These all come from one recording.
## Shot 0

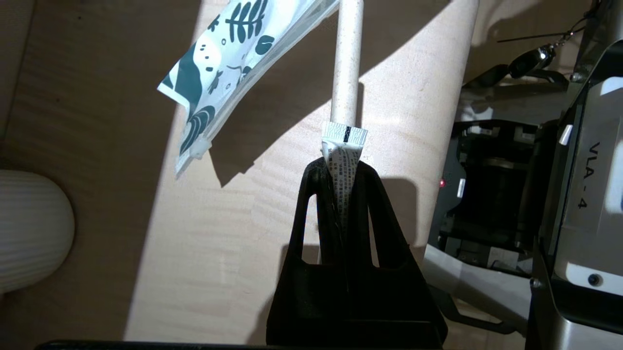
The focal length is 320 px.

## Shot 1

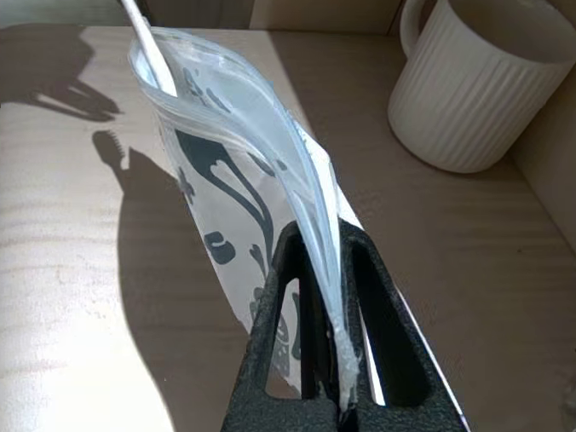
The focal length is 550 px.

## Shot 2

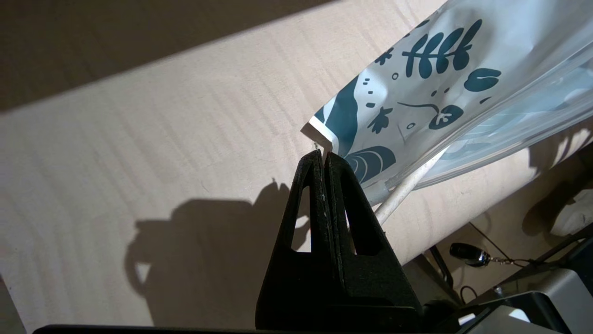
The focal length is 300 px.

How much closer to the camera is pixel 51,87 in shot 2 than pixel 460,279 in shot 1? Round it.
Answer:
15 centimeters.
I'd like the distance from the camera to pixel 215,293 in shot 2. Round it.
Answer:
19 centimeters.
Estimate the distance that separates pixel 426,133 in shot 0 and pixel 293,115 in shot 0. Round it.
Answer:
10 centimeters.
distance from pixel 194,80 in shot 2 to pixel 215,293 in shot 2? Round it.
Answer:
14 centimeters.
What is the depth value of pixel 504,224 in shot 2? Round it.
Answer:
107 centimeters.
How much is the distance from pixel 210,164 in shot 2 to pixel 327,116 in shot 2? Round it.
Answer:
9 centimeters.
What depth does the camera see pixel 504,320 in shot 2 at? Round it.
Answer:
32 centimeters.
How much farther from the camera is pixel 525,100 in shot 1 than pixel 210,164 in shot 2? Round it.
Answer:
15 centimeters.
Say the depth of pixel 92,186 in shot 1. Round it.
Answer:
31 centimeters.
